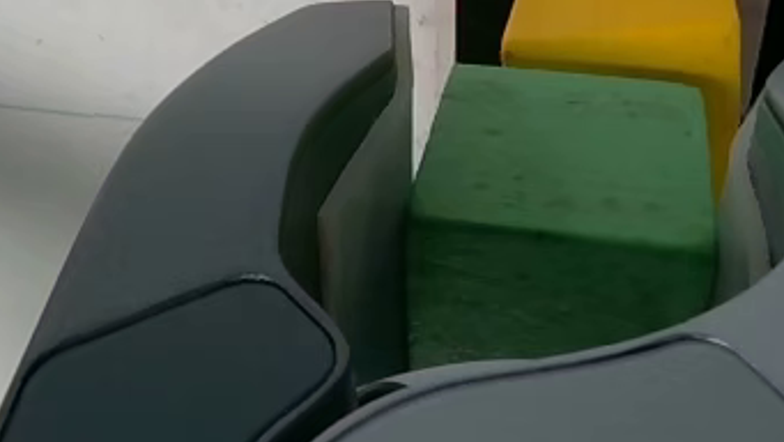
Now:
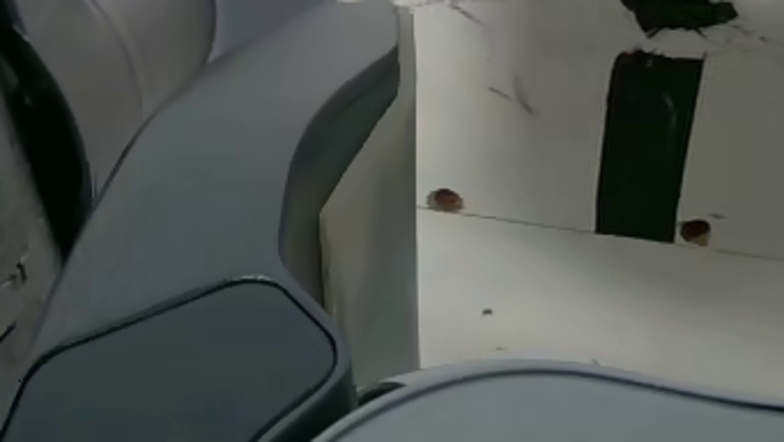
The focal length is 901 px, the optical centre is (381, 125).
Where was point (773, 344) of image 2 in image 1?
[65, 188]
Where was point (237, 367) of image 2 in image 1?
on the gripper
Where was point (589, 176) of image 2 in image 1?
out of view
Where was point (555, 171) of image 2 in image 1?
out of view
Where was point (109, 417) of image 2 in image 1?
on the gripper
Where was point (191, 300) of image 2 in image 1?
on the gripper
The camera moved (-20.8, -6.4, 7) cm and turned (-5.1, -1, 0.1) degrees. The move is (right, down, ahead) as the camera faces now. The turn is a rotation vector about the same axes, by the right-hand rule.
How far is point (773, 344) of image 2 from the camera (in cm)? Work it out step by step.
Same point in image 1: (65, 188)
Lens distortion: small
Without the rotation = (65, 188) rotated by (5.1, 1, -0.1) degrees = (83, 108)
Disparity in x = 83 − 773 = -690 px
Pixels from centre = 83 − 381 = -298 px
Depth = (focal length × move right − pixels from centre × move ahead) ÷ disparity = (901 × (-20.8) − (-298) × 7) ÷ (-690) = (-18740.8 − (-2086)) ÷ (-690) = -16654.8 ÷ (-690) = 24.1 cm
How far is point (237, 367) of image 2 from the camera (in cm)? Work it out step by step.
Same point in image 1: it moves with the camera, so can't triangulate
Depth by eye ≈ 6.9 cm
